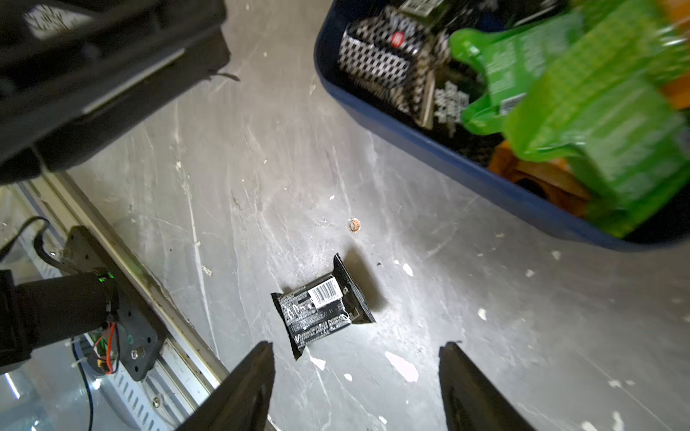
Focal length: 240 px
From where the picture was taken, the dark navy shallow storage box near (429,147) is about 121 millimetres away.
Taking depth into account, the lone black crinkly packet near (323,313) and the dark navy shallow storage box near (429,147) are 130 millimetres apart.
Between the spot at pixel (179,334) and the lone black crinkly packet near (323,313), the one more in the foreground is the lone black crinkly packet near (323,313).
